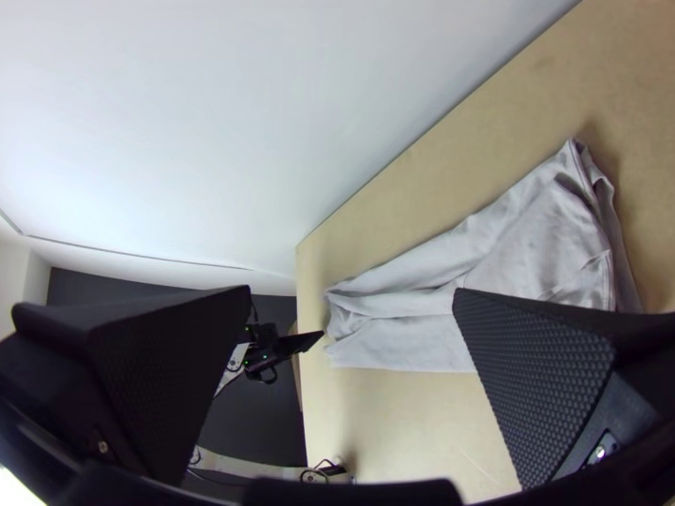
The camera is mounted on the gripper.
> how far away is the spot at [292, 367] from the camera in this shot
188.7 centimeters
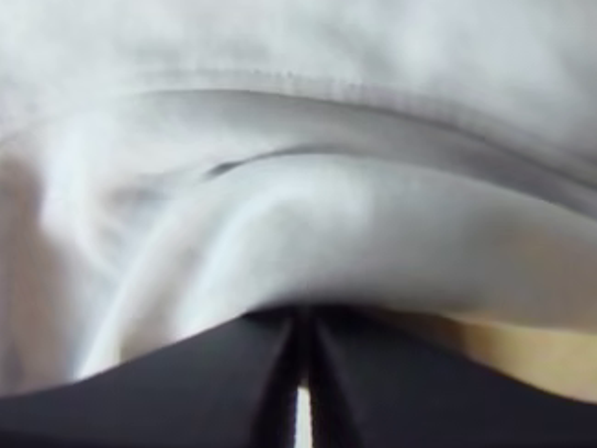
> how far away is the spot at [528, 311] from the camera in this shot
10.7 centimeters
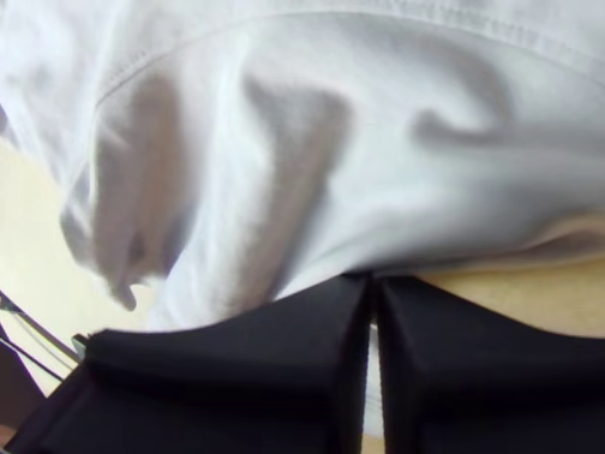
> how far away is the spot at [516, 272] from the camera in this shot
9.9 centimeters
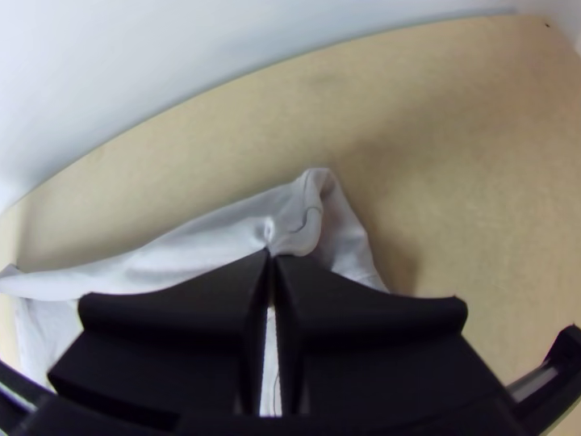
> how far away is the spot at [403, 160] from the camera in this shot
18.0 centimeters
